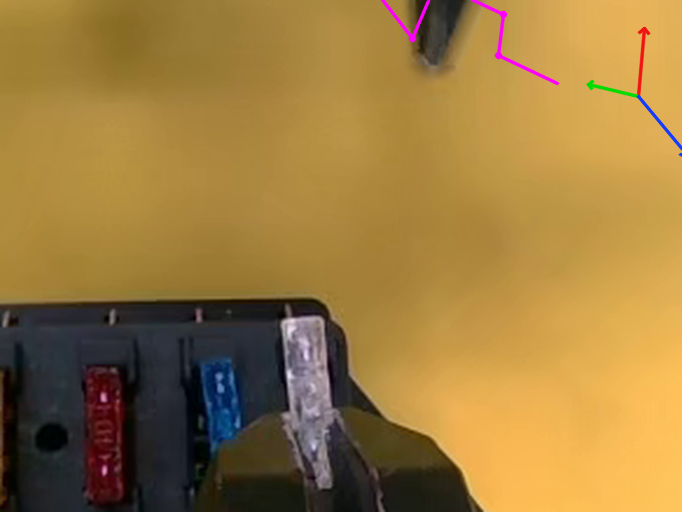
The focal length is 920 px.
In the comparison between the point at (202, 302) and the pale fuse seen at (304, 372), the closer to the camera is the pale fuse seen at (304, 372).
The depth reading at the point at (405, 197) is 169 mm.
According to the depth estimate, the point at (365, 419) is 93 mm from the camera.
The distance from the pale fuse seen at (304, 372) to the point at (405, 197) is 70 mm.
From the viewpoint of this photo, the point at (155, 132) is 163 mm away.
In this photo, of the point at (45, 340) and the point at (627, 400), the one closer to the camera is the point at (45, 340).
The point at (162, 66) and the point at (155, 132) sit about 13 mm from each other.
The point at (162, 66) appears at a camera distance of 168 mm.
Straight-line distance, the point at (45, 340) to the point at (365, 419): 66 mm.
